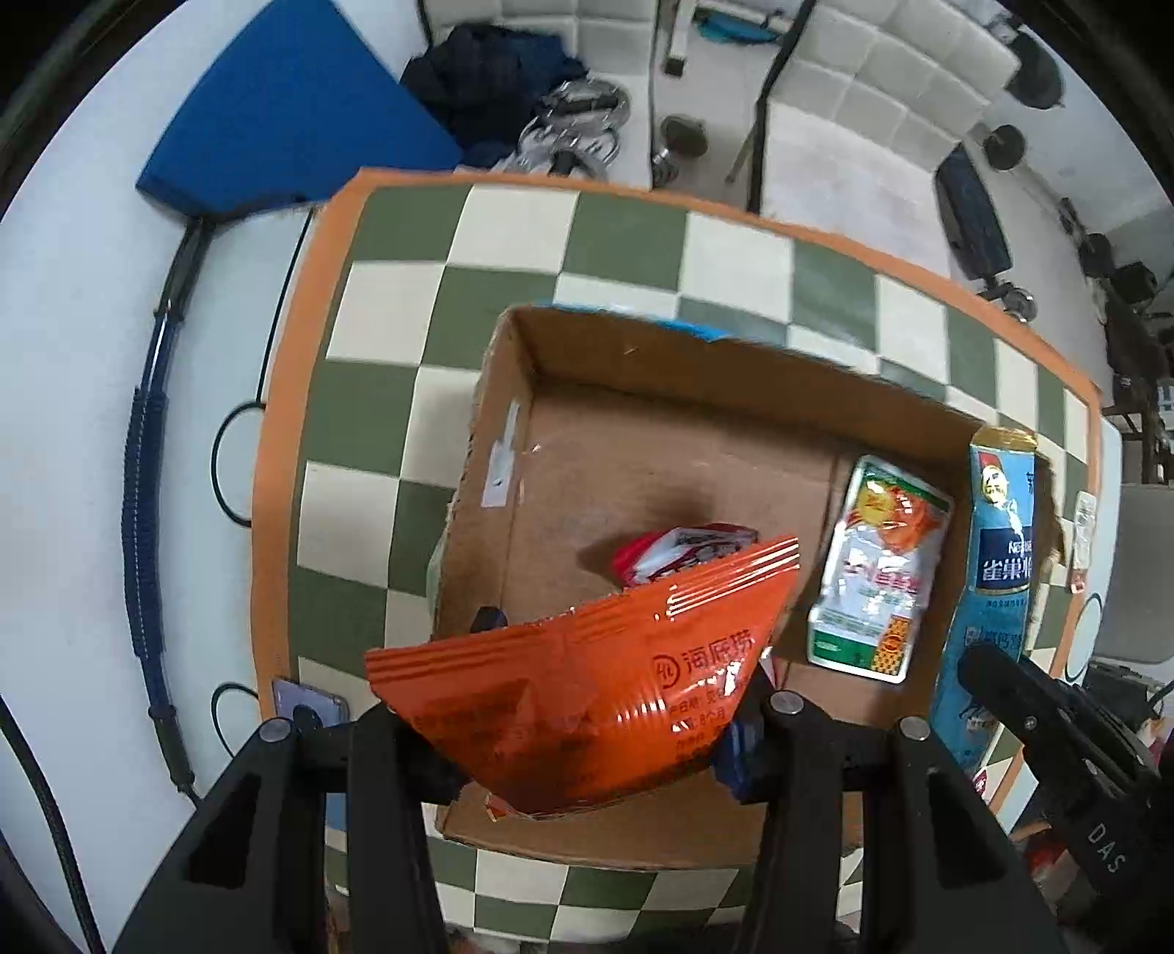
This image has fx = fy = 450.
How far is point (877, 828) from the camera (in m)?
0.055
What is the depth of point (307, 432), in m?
0.266
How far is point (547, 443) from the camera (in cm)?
26.0
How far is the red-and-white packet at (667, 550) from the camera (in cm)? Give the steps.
Actual size ≈ 7.4 cm
Edges: (612, 570), (740, 526)
Size in pixels = √((740 − 612)² + (570 − 526)²) = 135 px
Depth = focal length × actual size / size in pixels = 450 × 7.4 / 135 = 24.7 cm
